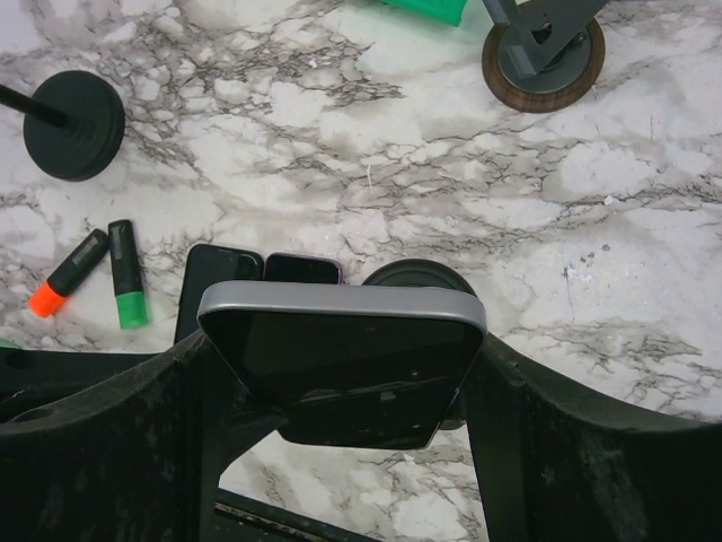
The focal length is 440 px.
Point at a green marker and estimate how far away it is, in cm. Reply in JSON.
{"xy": [124, 253], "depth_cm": 42.1}
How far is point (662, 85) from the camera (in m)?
0.339
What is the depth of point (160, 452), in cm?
8.9
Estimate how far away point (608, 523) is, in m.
0.060
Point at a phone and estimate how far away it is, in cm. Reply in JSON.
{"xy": [284, 268], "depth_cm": 38.7}
